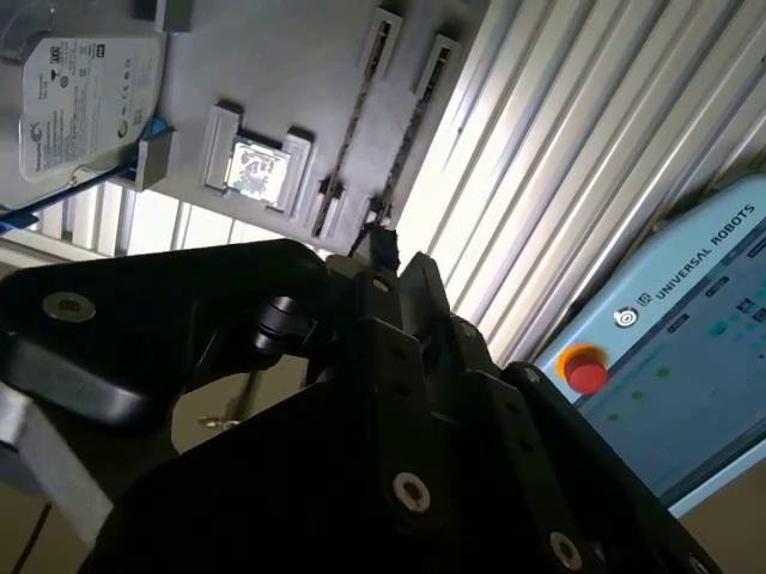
1. Jaw opening for the red button at (587, 373)?
Around 1.1 inches.
2. What's the distance to the red button at (587, 373) from the camera position?
Around 13.4 inches.
